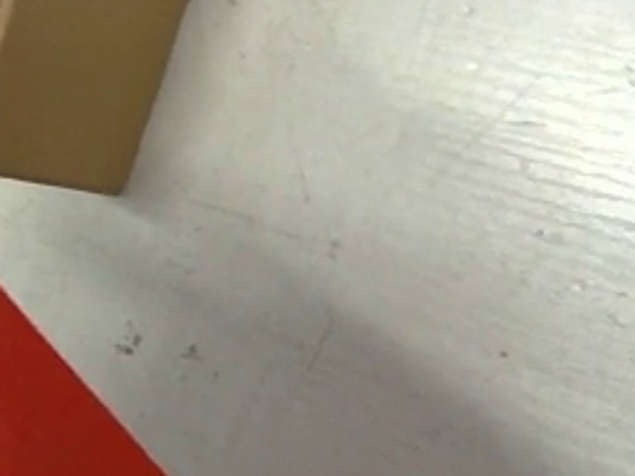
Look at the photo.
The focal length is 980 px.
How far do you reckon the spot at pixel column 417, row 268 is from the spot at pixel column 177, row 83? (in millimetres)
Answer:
99 mm
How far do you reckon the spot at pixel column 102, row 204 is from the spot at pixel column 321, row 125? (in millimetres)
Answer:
84 mm
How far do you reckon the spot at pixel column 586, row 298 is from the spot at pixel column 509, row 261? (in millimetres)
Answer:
19 mm
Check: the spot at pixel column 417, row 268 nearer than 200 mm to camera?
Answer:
no
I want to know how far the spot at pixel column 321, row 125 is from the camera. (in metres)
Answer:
0.259 m
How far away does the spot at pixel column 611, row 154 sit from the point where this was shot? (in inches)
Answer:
8.5 in
